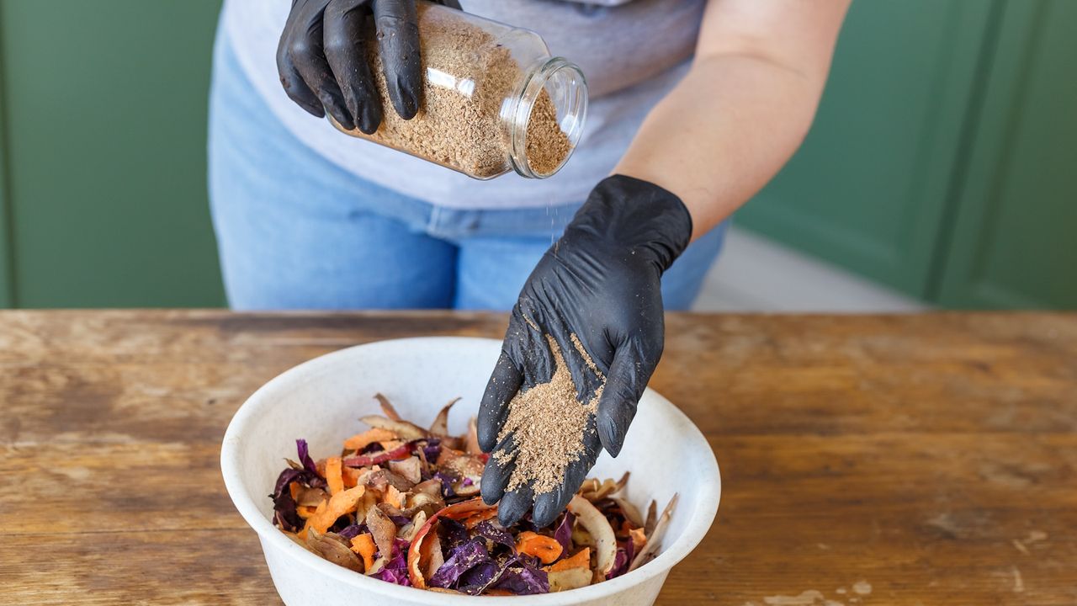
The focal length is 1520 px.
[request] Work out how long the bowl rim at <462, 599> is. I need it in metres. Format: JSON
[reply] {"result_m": 0.265}
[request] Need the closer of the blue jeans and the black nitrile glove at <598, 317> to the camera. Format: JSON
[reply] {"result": "black nitrile glove"}
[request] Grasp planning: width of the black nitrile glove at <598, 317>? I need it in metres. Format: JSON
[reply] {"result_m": 0.089}
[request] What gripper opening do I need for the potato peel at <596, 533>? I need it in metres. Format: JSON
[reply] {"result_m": 0.013}
